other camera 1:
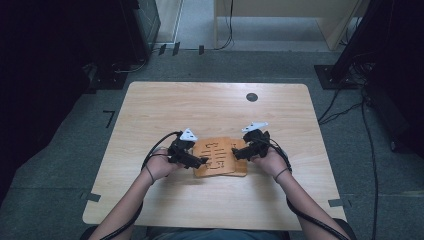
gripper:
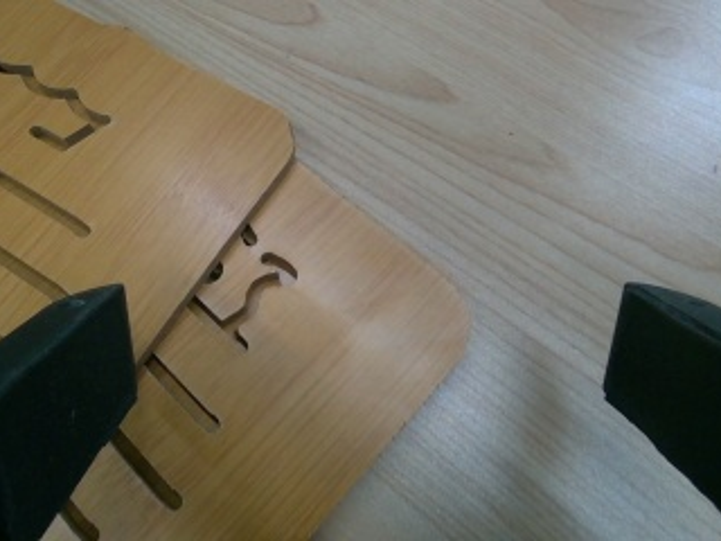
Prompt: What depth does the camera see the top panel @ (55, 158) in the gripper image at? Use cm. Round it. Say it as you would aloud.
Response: twelve centimetres

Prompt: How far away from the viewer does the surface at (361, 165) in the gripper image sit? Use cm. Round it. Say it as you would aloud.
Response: thirteen centimetres

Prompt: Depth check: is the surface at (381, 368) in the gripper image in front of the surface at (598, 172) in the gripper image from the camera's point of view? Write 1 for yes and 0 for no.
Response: 1

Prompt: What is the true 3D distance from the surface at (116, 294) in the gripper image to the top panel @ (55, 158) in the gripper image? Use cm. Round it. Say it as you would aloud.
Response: seven centimetres

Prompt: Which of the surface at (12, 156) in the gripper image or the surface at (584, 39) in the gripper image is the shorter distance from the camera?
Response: the surface at (12, 156) in the gripper image

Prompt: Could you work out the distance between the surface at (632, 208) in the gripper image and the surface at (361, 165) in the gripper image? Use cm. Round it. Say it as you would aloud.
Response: seven centimetres

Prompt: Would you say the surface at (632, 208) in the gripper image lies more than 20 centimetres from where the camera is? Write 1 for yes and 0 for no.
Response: 0

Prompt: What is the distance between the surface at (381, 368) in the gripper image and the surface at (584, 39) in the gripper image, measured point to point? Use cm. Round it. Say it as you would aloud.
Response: twelve centimetres

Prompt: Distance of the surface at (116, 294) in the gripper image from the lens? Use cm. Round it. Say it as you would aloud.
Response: eight centimetres

